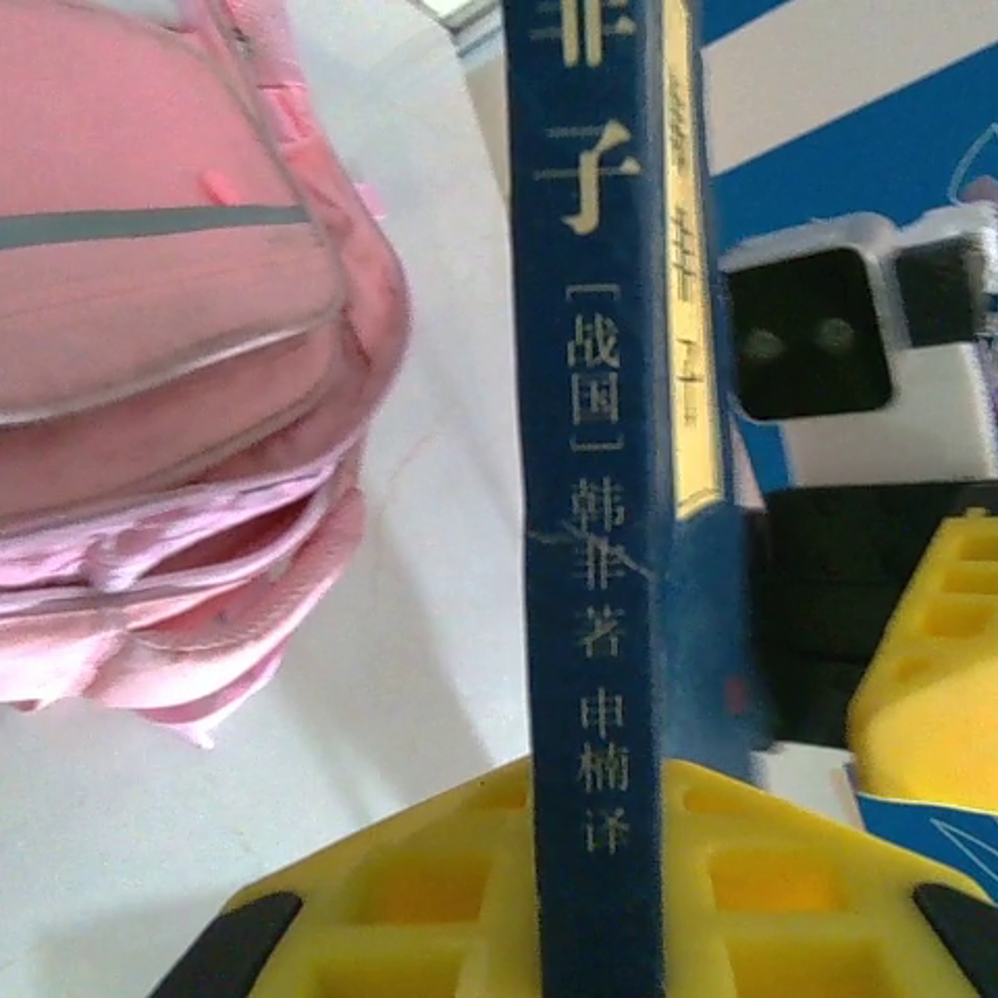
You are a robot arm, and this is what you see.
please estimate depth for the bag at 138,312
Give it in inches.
About 11.3 inches from the camera.
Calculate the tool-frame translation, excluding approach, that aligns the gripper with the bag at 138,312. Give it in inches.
I'd say 6.5 inches to the left and 0.3 inches up.
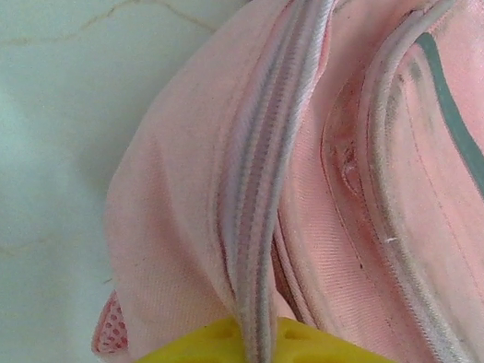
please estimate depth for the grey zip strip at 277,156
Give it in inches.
About 2.7 inches from the camera.
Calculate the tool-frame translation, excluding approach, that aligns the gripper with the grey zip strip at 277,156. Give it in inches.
I'd say 0.1 inches to the right and 1.9 inches up.
